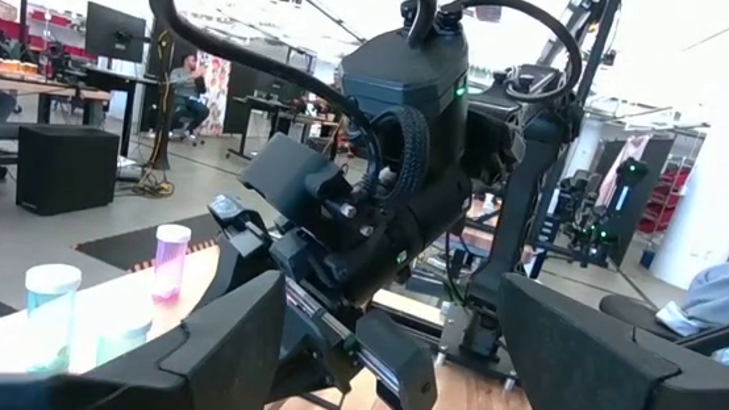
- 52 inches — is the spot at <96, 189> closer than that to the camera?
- No
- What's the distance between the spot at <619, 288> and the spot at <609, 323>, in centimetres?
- Roughly 492.0 centimetres
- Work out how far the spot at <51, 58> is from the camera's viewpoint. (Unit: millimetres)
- Roughly 3264 millimetres
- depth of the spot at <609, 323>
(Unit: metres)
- Roughly 0.075 metres
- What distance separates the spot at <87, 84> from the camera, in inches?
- Roughly 136.8 inches
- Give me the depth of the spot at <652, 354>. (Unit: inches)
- Roughly 2.5 inches
